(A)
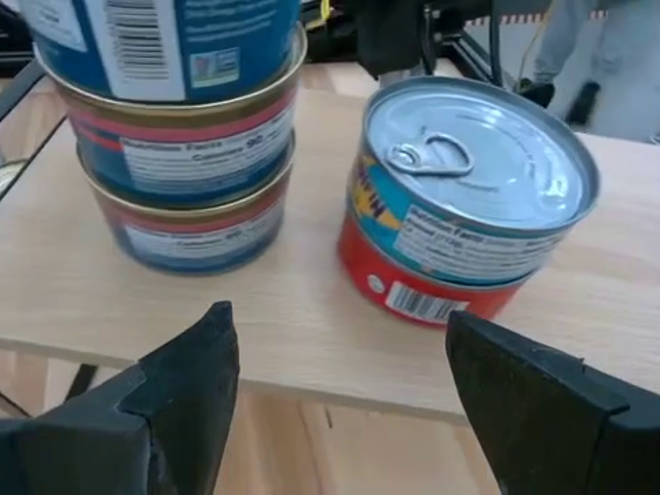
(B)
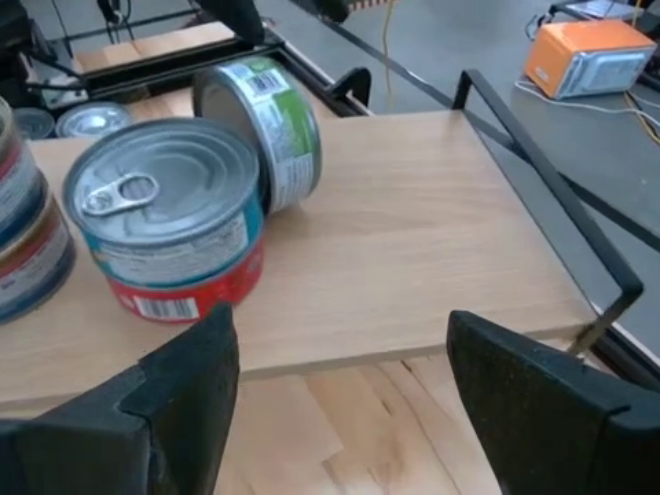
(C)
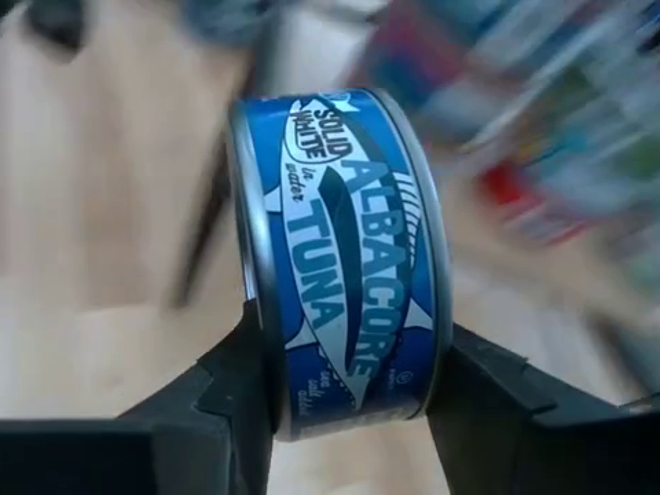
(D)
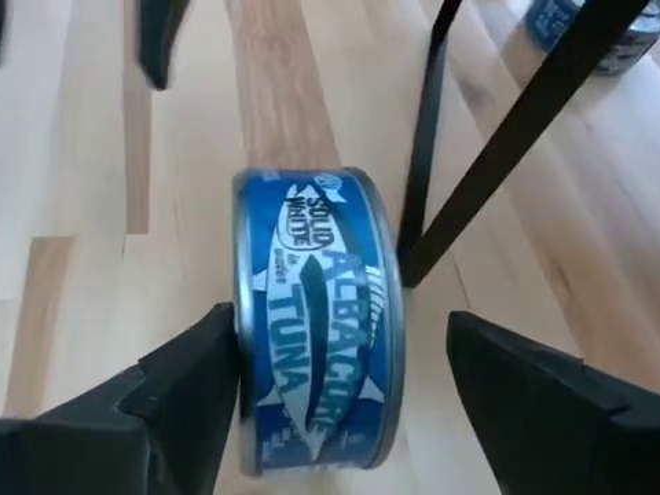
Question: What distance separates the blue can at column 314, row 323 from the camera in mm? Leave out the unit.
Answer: 89

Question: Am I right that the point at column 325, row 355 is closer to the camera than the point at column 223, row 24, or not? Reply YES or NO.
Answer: YES

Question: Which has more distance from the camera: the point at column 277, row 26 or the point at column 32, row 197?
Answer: point at column 277, row 26

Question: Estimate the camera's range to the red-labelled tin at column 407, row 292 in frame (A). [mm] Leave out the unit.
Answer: 162

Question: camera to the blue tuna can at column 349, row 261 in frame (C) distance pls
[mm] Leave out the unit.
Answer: 76

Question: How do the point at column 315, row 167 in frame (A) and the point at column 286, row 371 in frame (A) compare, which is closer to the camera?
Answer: point at column 286, row 371 in frame (A)

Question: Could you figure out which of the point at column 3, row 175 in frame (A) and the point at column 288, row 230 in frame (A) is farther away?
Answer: point at column 3, row 175 in frame (A)

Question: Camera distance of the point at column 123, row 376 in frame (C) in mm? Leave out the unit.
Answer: 269

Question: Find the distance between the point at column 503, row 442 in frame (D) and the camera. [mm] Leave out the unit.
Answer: 84

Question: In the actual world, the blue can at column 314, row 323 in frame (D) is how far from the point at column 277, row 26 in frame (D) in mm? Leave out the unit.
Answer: 238

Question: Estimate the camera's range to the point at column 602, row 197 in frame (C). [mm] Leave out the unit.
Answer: 249

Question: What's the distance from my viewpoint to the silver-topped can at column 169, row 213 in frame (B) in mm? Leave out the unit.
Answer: 182

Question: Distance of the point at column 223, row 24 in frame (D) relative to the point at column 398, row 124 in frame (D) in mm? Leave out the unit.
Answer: 119

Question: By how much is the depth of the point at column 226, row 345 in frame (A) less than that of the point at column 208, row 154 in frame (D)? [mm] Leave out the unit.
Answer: 118

